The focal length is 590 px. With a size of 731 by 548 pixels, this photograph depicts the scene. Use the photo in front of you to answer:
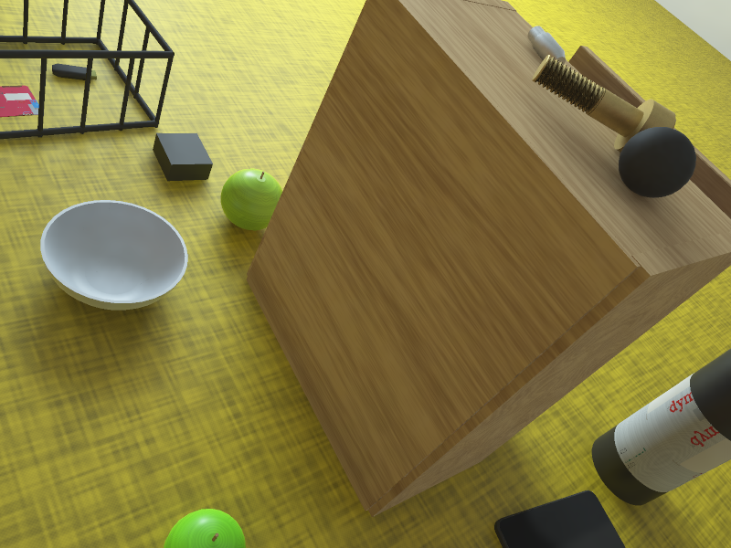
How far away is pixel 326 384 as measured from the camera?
56.8 cm

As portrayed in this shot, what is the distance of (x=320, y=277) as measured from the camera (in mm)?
550

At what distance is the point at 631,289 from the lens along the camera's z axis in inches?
12.65

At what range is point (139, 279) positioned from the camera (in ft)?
1.98

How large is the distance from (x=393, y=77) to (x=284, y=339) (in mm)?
299

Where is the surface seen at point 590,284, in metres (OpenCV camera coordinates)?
(0.128, 0.006, 0.336)

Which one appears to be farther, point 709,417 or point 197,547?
point 709,417

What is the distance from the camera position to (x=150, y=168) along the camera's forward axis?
28.25 inches

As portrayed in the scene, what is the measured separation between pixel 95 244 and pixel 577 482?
58.7cm

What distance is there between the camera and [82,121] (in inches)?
27.36

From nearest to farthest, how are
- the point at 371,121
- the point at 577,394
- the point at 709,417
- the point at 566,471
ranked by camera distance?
1. the point at 371,121
2. the point at 709,417
3. the point at 566,471
4. the point at 577,394

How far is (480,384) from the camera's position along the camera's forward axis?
413 mm

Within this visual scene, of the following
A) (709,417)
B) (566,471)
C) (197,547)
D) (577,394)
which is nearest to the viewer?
(197,547)

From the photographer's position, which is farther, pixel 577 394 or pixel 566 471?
pixel 577 394

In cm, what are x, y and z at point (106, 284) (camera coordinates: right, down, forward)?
(-25.5, 1.0, 58.3)

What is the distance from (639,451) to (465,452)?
26.2 cm

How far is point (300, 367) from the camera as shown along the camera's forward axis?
0.60m

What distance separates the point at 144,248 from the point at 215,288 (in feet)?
0.27

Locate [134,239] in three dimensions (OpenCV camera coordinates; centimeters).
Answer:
(-24.2, -3.6, 62.2)

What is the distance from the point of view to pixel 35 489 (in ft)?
1.47

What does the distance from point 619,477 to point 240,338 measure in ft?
1.49

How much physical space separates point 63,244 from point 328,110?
11.53 inches

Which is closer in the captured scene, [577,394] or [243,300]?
[243,300]
